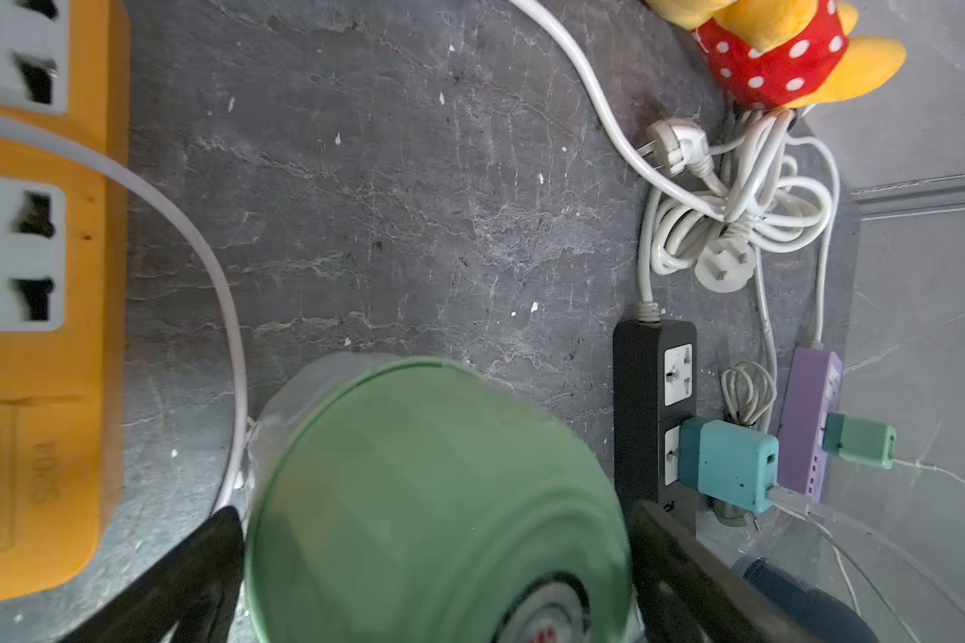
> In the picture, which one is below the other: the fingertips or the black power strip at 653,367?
the fingertips
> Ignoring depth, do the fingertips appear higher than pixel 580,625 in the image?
yes
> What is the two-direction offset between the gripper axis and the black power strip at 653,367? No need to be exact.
right by 14 centimetres and down by 5 centimetres
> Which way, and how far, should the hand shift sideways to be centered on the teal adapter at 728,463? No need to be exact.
right by 18 centimetres
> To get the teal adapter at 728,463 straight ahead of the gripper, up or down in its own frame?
down
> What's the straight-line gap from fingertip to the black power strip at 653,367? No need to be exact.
20 centimetres
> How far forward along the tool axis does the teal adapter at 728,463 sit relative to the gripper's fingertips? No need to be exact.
11 centimetres
